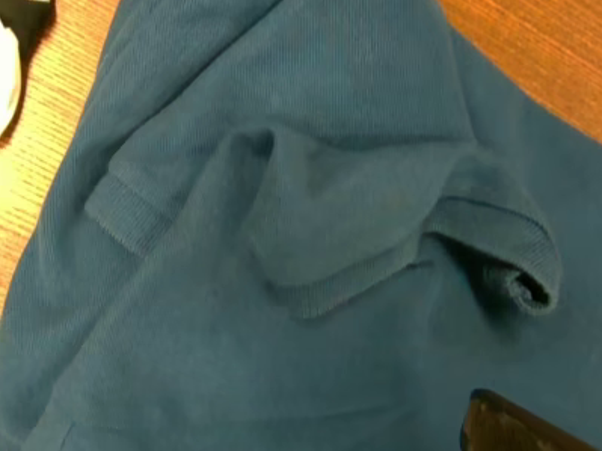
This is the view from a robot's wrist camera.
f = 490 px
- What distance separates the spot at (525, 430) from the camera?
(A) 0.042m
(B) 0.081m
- B
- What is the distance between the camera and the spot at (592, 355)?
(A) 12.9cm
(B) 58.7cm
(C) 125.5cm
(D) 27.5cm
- D
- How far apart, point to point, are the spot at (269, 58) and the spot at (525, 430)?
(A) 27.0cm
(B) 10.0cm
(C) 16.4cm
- C
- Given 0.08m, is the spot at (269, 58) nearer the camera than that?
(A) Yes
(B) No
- B
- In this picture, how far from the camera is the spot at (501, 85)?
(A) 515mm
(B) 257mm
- B
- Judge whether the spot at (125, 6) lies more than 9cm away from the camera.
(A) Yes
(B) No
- A
